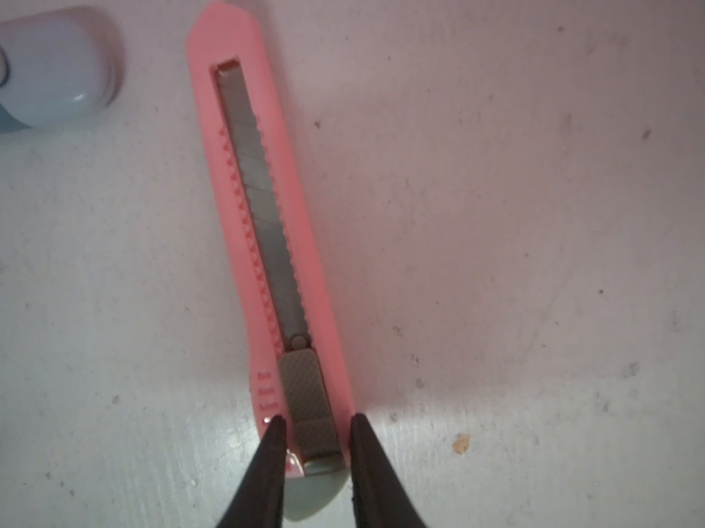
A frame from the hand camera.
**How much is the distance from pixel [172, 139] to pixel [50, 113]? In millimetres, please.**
39mm

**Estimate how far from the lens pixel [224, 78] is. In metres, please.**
0.094m

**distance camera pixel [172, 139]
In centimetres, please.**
9.6cm

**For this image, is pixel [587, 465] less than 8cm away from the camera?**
No

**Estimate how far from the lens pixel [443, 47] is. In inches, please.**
4.1in

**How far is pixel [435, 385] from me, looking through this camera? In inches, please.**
4.5in

